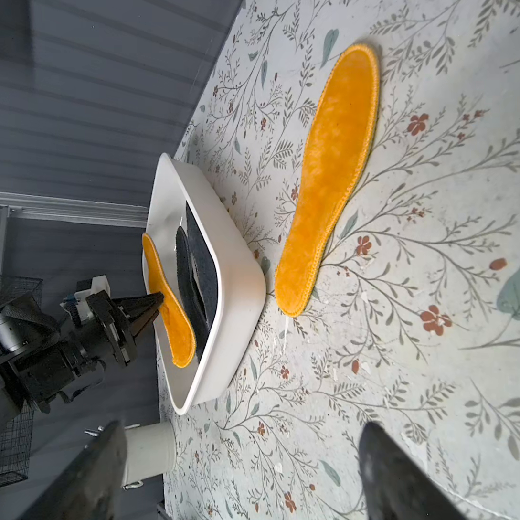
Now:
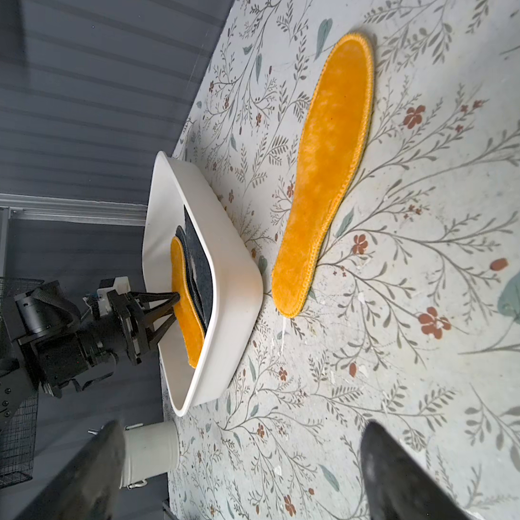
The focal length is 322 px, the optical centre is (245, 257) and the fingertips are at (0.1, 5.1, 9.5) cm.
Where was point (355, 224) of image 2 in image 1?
[359, 226]
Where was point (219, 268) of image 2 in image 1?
[224, 269]
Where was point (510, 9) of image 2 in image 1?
[509, 26]
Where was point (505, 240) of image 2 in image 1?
[504, 241]
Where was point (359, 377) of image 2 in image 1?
[361, 374]
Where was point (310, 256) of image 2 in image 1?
[314, 257]
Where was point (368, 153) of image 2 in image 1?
[373, 158]
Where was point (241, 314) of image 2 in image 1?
[244, 314]
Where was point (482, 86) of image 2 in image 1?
[483, 97]
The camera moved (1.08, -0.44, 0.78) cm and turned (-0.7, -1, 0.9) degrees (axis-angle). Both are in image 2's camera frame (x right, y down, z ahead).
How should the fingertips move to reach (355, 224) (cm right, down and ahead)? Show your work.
Match in image 1: (359, 226)
Lens distortion: small
With the camera's turn undone = (359, 226) rotated by (0.7, 1, -0.9) degrees = (365, 220)
Parallax in x = 365 - 355 = 10 px
Pixels from centre = 365 - 245 = 120 px
Depth = (focal length · move right - pixels from centre · move ahead) / parallax = (322 · 1.08 - 120 · 0.78) / 10 = (347.76 - 93.6) / 10 = 254.16 / 10 = 25.4 cm
Right of the camera ≈ 8.7 cm
Down from the camera ≈ -2.4 cm
Offset = (right, down, depth) - fingertips = (8.7, -2.4, 25.4) - (0.1, 5.1, 9.5) = (8.6, -7.5, 15.9) cm
Between the fingers? no
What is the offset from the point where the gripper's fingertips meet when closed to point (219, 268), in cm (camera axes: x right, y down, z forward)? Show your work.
Match in image 1: (224, 269)
Lens distortion: small
With the camera's turn undone = (224, 269) rotated by (0.7, 1, -0.9) degrees = (230, 265)
Parallax in x = 230 - 219 = 11 px
Pixels from centre = 230 - 245 = -15 px
Depth = (focal length · move right - pixels from centre · move ahead) / parallax = (322 · 1.08 - (-15) · 0.78) / 11 = (347.76 - (-11.7)) / 11 = 359.46 / 11 = 32.7 cm
Right of the camera = (x - centre x) · depth / focal length = (219 - 245) · 32.7 / 322 = -2.6 cm
Down from the camera = (y - centre y) · depth / focal length = (268 - 257) · 32.7 / 322 = 1.1 cm
Offset = (right, down, depth) - fingertips = (-2.6, 1.1, 32.7) - (0.1, 5.1, 9.5) = (-2.7, -4.0, 23.2) cm
Between the fingers? no
